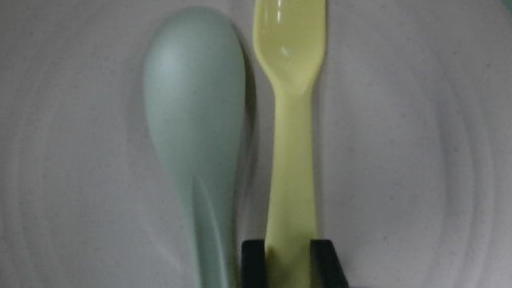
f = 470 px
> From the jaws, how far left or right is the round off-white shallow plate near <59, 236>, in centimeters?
Around 8 centimeters left.
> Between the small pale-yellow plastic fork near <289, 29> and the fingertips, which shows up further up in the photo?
In the photo, the small pale-yellow plastic fork near <289, 29> appears further up.
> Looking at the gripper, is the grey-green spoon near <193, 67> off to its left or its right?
Should be left.
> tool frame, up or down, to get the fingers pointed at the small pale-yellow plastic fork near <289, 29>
It's up.
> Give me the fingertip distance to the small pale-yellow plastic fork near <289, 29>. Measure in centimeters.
Roughly 8 centimeters.
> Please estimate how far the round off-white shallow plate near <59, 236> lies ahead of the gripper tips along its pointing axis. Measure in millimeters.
14 millimeters along the approach axis.
